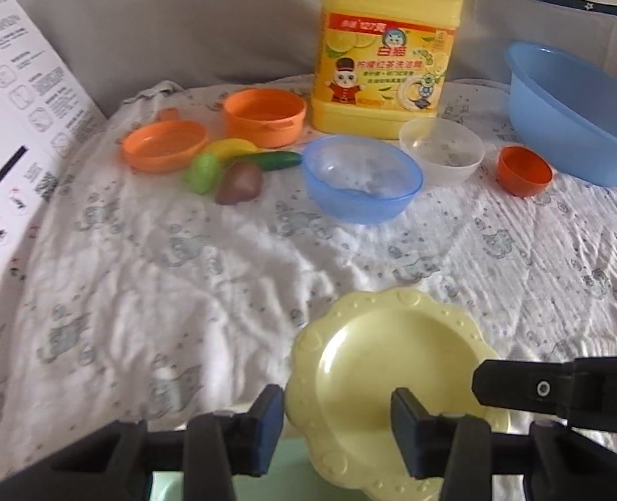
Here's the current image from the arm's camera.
Q: Give me the range from the camera to the surface at (377, 253). Give it in centimeters.
A: about 35.4 centimeters
Q: Find the distance between the surface at (118, 217) and the camera. Give it in centimeters.
A: about 37.0 centimeters
Q: What's the camera's distance to the surface at (448, 316) in centimeters?
A: about 18.1 centimeters
Q: depth from camera for the surface at (473, 475)
Give it in centimeters.
A: about 6.9 centimeters
Q: How far would I have to move to get from the surface at (473, 475) to the surface at (448, 316) in a straight line in centimeters?
A: about 11.7 centimeters
